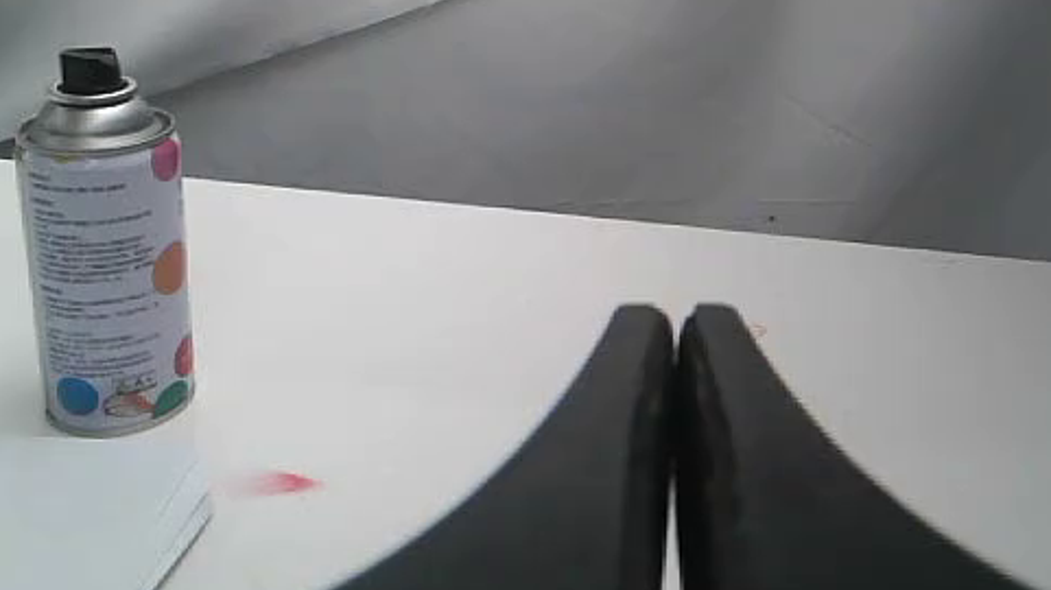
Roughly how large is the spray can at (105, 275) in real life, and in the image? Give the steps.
Real size ≈ 16.2 cm
Endpoints: (91, 50), (116, 433)
Apparent size = sqrt((116 - 91)^2 + (433 - 50)^2) = 384 px
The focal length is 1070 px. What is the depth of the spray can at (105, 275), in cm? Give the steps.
Distance = focal length * real size / apparent size = 1070 * 16.2 / 384 = 45.1 cm
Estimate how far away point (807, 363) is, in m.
0.569
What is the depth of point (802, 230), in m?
1.072
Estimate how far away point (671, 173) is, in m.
1.047
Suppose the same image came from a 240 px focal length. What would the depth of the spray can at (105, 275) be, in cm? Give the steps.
Distance = focal length * real size / apparent size = 240 * 16.2 / 384 = 10.1 cm
